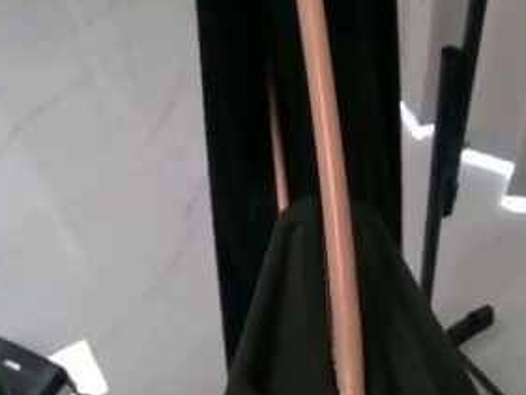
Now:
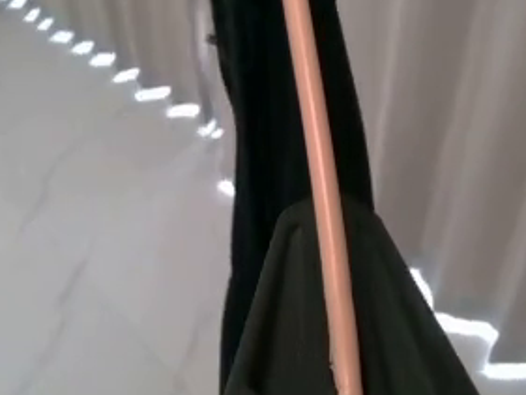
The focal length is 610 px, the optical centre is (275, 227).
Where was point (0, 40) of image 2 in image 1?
out of view
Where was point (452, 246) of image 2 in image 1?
out of view
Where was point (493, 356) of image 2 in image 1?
out of view
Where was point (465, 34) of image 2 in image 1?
out of view
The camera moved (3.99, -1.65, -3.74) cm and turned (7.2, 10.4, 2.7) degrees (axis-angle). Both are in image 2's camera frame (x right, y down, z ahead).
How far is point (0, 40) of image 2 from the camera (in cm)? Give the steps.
In image 1: out of view, so can't triangulate
Depth by eye ≈ 260.1 cm
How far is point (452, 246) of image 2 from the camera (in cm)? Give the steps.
In image 1: out of view, so can't triangulate
Depth by eye ≈ 150.7 cm
